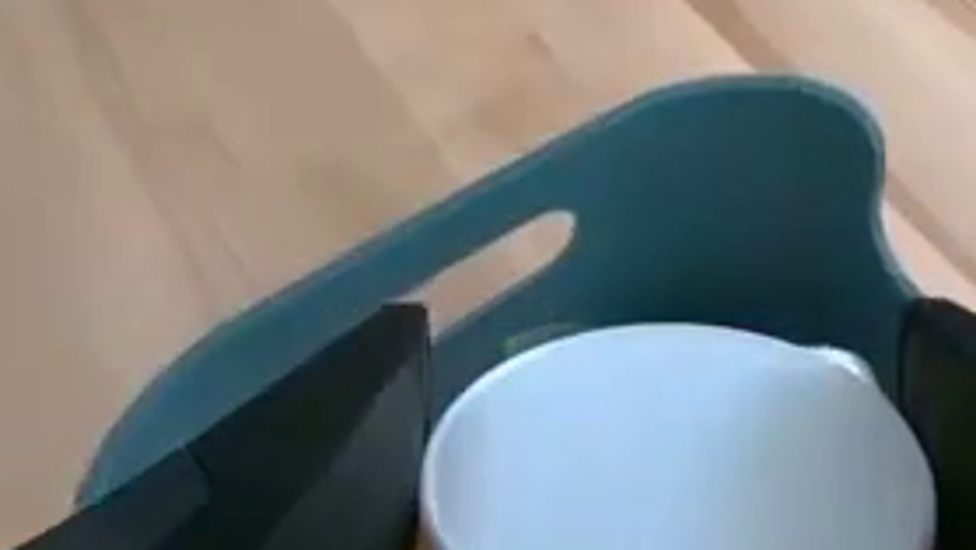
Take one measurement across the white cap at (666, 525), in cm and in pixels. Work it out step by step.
Real size ≈ 3.8 cm
Endpoints: (425, 525), (932, 525)
Apparent size = 932 − 425 = 507 px
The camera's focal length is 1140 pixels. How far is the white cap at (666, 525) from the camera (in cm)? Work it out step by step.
Depth = focal length × real size / apparent size = 1140 × 3.8 / 507 = 8.5 cm
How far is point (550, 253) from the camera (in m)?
0.206
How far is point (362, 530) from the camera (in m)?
0.081
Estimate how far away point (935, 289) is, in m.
0.269
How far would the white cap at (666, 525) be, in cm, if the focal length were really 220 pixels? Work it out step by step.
Depth = focal length × real size / apparent size = 220 × 3.8 / 507 = 1.6 cm
